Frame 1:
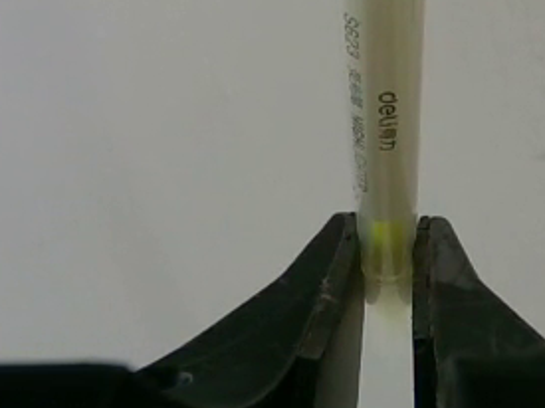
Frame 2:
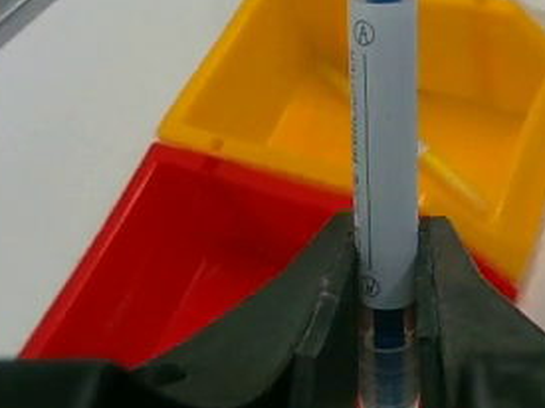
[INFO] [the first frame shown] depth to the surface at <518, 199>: 609mm.
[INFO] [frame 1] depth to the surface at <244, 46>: 588mm.
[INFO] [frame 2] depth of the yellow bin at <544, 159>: 355mm.
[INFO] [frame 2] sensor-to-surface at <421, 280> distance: 113mm.
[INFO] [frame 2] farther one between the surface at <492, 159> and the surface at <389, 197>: The surface at <492, 159>.
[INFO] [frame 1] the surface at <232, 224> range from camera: 636mm.
